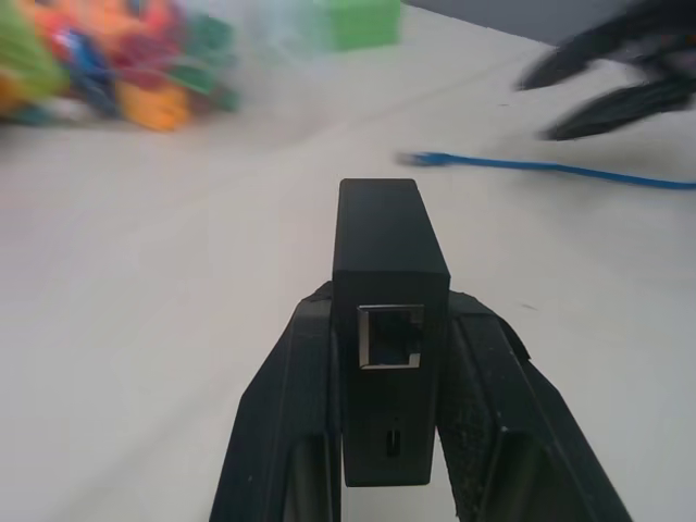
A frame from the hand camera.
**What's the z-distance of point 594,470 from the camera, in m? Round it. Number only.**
0.06

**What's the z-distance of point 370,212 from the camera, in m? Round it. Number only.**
0.09

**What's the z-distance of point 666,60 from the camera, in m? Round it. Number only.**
0.25

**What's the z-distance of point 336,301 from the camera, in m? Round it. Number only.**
0.07

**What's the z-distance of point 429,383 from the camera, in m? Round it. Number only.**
0.08

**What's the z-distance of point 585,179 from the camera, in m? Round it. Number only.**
0.33

